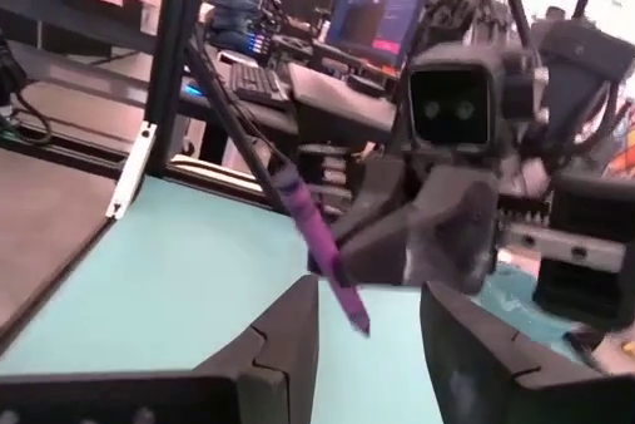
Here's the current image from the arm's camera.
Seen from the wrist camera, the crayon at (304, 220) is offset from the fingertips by 0.021m left.
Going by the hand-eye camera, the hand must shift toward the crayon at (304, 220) up.
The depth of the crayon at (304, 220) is 0.135m.
